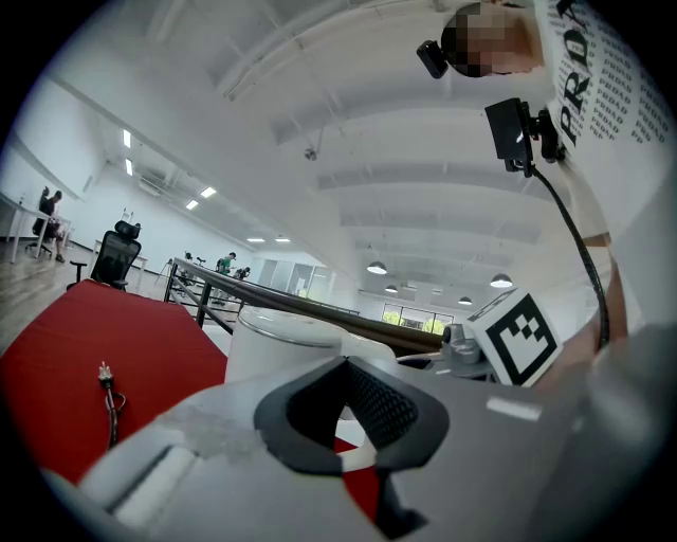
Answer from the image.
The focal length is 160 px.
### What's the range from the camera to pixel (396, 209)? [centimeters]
353.7 cm

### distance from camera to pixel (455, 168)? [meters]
2.047 m

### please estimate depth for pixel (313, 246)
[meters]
3.761 m

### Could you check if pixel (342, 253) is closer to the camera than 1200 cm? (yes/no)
Yes

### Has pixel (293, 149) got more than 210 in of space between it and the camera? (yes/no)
No

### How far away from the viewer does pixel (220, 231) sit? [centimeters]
477.0 cm

